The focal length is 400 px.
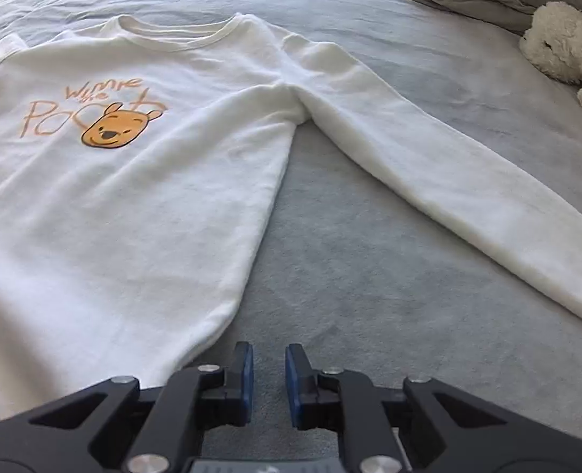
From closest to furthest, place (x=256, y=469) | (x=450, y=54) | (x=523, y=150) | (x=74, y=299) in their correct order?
(x=256, y=469)
(x=74, y=299)
(x=523, y=150)
(x=450, y=54)

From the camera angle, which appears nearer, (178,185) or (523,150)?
(178,185)

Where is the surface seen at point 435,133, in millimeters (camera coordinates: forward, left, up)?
(299, -117, 83)

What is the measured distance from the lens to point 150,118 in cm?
27.8

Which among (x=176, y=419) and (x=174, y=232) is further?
(x=174, y=232)

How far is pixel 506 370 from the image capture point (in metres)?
0.175

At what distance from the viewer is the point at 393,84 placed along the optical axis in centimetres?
34.5

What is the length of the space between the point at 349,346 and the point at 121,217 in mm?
144

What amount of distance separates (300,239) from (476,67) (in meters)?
0.334

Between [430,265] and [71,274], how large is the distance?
0.198m

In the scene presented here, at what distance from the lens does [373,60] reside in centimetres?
37.0

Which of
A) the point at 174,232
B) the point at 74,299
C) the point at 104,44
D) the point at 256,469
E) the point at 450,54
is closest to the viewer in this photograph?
the point at 256,469

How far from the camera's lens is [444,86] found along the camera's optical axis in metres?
0.352

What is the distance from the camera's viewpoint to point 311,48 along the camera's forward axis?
13.84 inches

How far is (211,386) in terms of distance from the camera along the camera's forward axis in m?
0.094

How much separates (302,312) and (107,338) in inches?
3.70

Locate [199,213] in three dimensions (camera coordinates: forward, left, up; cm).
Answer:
(21.9, 5.1, 1.3)

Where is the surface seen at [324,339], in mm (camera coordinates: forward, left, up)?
(182, -16, -48)

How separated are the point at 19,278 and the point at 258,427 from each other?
0.143 metres

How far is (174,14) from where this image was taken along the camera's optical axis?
435 millimetres

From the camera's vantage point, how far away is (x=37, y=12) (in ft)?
1.567

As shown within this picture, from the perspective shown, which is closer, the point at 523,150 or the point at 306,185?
the point at 306,185

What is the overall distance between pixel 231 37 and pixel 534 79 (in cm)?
36.3
